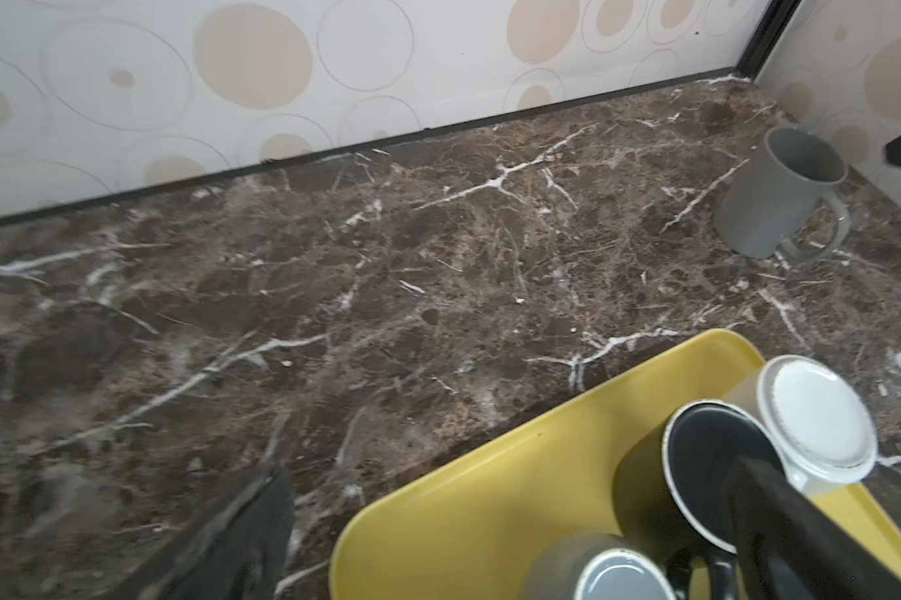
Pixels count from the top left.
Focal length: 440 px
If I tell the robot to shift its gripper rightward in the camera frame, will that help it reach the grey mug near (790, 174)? Yes
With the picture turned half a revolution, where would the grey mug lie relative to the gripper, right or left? Left
